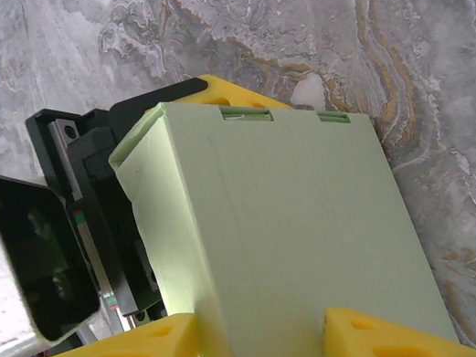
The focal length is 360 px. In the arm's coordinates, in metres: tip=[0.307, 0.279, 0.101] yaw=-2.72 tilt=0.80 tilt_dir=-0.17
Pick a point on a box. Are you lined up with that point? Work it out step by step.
Box: pixel (283, 227)
Where the gripper would land if it went straight down: (261, 326)
Gap right in the picture ~ 0.000 m
Gap up in the picture ~ 0.025 m
Picture right, in the arm's axes = (cos(yaw), sin(yaw)) = (cos(-2.72), sin(-2.72)) = (-0.912, -0.409)
Picture up, in the arm's axes = (-sin(yaw), cos(yaw)) = (0.409, -0.912)
Move = gap right * picture right + gap up * picture up = 0.000 * (-0.912, -0.409) + 0.025 * (0.409, -0.912) = (0.010, -0.023) m
Target = tip + move = (0.307, 0.279) + (0.010, -0.023) = (0.317, 0.256) m
Distance to move = sqrt(0.010**2 + (-0.023)**2) = 0.025 m
Lined up (within 0.02 m)? 0.025 >= 0.02, so no
